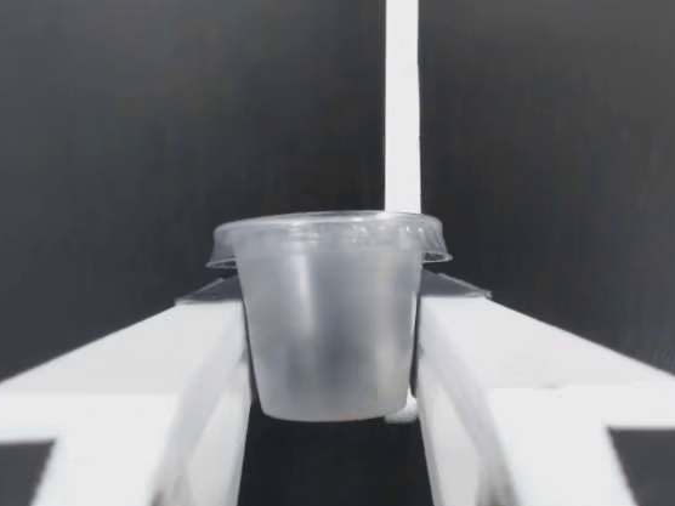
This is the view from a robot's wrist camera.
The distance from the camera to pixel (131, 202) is 8 inches.
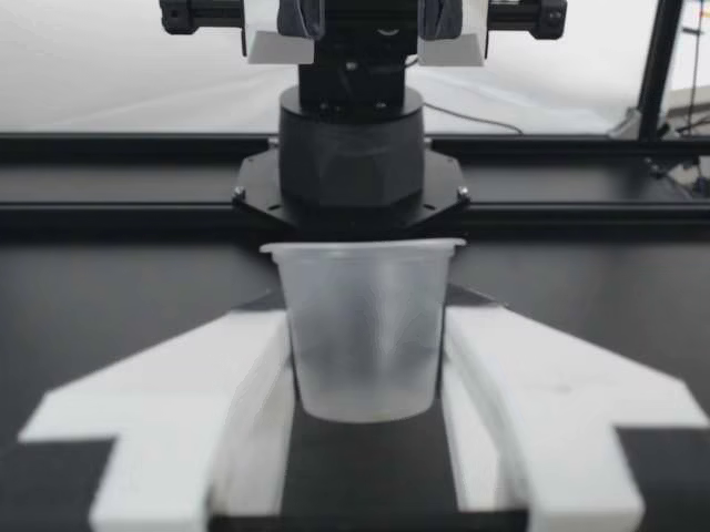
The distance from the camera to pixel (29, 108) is 31 inches.
